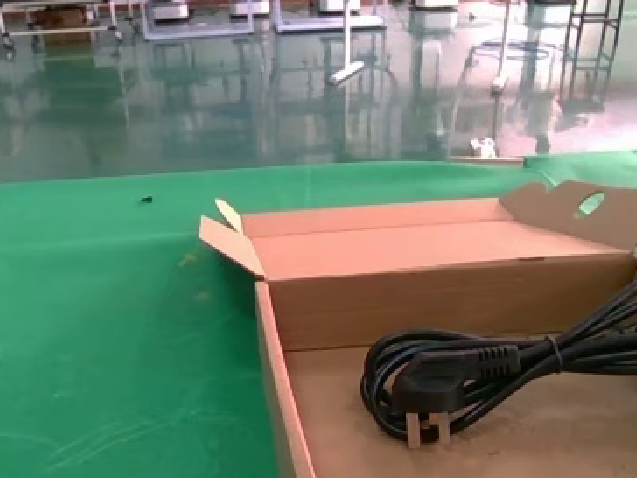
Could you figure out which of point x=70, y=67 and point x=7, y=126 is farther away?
Point x=70, y=67
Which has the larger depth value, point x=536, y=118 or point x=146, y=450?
Point x=536, y=118
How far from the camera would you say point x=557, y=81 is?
3.59 m
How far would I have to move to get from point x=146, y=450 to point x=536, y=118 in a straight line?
2.94 m
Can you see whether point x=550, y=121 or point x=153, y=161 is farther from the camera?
Point x=550, y=121
